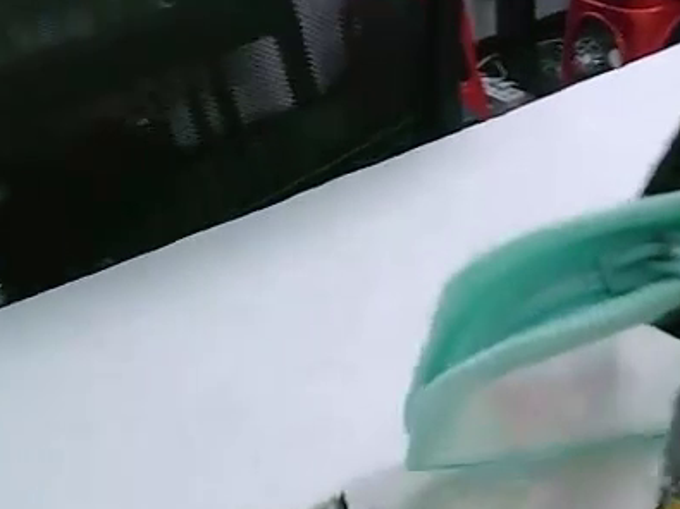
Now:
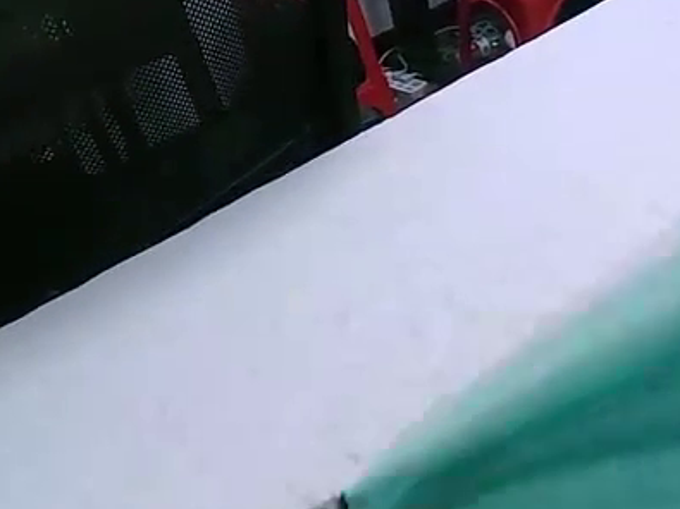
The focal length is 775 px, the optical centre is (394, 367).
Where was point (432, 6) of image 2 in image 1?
[539, 17]
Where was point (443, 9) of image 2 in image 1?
[549, 21]
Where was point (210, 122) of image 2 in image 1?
[306, 107]
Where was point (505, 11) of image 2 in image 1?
[614, 28]
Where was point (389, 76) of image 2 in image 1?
[486, 82]
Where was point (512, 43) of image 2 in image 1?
[615, 62]
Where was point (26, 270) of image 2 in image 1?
[106, 233]
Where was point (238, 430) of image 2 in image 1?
[294, 422]
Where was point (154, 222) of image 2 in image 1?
[236, 200]
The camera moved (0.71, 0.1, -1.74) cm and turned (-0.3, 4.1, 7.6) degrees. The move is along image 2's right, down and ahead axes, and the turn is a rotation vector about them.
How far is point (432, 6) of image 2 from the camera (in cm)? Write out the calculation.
Same point in image 1: (539, 17)
Lens distortion: small
Corrected for the turn = (539, 17) rotated by (0.3, -4.1, -7.6) degrees = (435, 3)
Shift in x = 435 - 432 = 3 px, too small to triangulate
Depth ≈ 194.0 cm
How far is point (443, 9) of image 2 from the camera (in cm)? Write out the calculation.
Same point in image 1: (549, 21)
Lens distortion: small
Corrected for the turn = (549, 21) rotated by (0.3, -4.1, -7.6) degrees = (446, 6)
Shift in x = 446 - 443 = 3 px, too small to triangulate
Depth ≈ 193.8 cm
